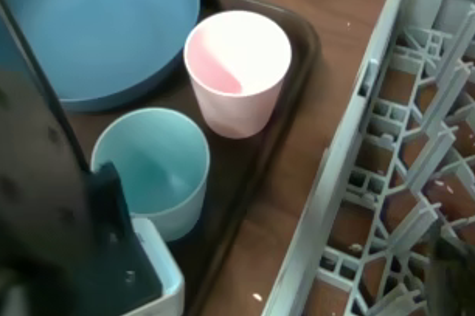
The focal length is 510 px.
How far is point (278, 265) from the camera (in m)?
0.35
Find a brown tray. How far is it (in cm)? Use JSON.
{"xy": [239, 157], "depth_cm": 40.4}
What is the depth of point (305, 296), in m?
0.31
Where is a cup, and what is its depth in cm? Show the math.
Pixel: (236, 54)
Edges: (210, 128), (252, 13)
Size in pixels = √((252 − 210)² + (128 − 13)²) = 122 px
Actual size ≈ 9.4 cm
Depth = focal length × actual size / size in pixels = 510 × 9.4 / 122 = 39.3 cm
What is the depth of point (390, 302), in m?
0.31
